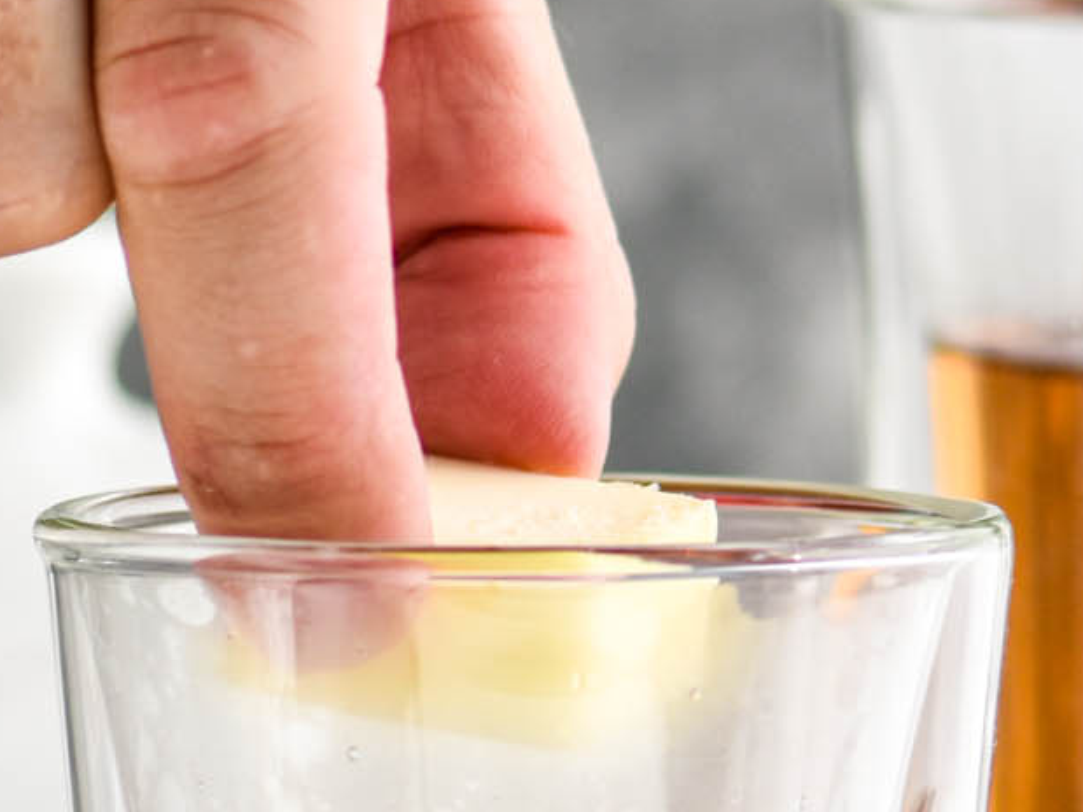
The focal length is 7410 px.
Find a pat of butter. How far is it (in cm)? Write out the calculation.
Location: (538, 615)
Opposite edges: (251, 681), (723, 580)
Apparent span = sqrt((723 - 251)**2 + (681 - 580)**2) = 483 px
Actual span ~ 3.4 cm
Distance = focal length * actual span / apparent span = 7410 * 3.4 / 483 = 52.2 cm
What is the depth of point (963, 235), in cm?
68.5
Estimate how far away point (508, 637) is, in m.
0.52
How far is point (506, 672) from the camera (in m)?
0.52
